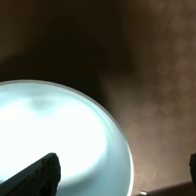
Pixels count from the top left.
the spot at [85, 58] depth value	0.147 m
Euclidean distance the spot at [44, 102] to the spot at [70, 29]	0.059 m
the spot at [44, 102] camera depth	0.146 m
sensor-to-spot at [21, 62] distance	0.145 m
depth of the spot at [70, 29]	0.144 m
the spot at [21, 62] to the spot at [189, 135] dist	0.158 m
